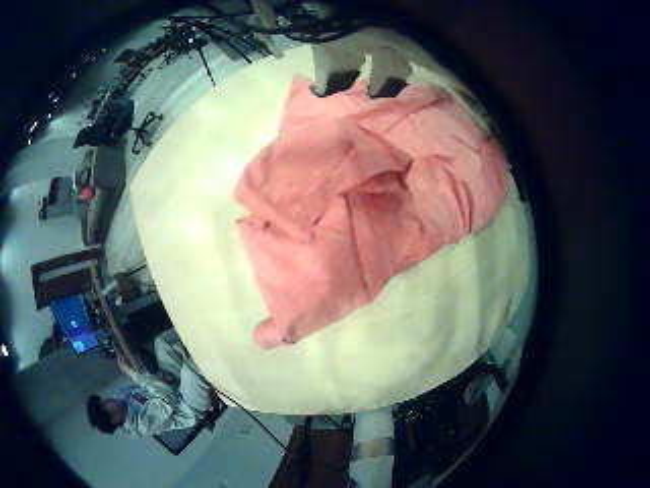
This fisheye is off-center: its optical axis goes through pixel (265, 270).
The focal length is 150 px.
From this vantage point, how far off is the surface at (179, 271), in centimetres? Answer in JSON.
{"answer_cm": 29.7}
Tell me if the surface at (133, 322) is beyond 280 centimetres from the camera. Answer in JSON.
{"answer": false}
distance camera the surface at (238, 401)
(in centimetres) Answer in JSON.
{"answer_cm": 34.3}
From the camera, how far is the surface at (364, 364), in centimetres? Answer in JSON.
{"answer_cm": 19.3}
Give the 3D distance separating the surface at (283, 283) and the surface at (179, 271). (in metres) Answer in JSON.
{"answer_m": 0.262}
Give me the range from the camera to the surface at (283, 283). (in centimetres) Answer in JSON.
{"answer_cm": 12.5}
